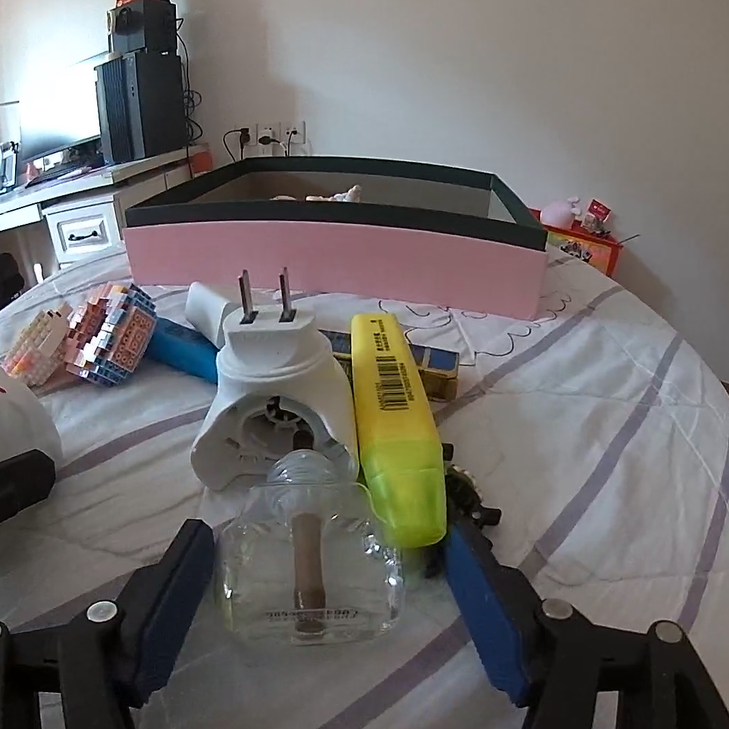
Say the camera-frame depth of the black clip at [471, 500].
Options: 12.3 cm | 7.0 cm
12.3 cm
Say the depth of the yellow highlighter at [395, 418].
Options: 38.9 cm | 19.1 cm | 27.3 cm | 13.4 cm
13.4 cm
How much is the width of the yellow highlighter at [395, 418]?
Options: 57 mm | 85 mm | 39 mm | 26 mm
26 mm
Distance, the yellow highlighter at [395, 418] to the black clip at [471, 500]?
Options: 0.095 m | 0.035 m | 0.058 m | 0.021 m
0.035 m
